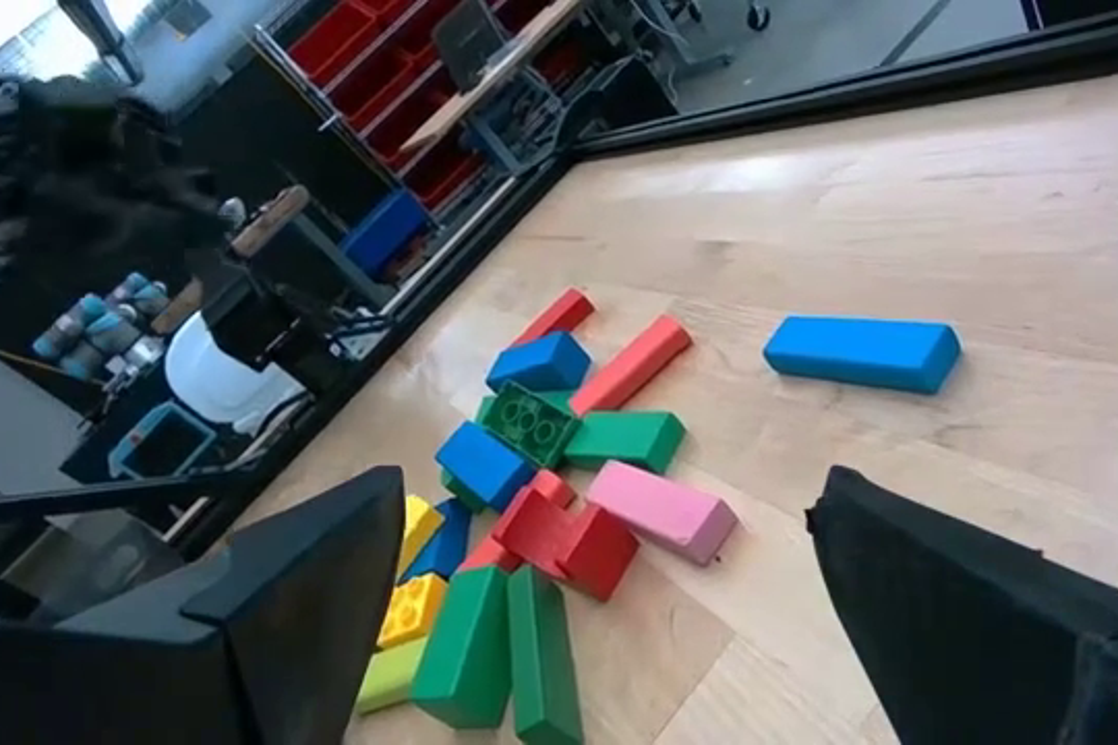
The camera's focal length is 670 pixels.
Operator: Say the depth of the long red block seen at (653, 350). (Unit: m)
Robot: It's roughly 0.37m from the lens.
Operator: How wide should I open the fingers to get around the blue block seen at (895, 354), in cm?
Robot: Probably around 3cm.
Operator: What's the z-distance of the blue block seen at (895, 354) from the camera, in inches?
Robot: Maybe 10in.
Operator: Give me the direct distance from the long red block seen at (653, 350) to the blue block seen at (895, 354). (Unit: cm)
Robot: 14cm
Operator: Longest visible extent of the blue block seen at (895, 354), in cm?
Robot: Roughly 7cm at its longest.
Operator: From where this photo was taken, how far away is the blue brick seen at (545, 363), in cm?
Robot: Somewhere near 41cm.
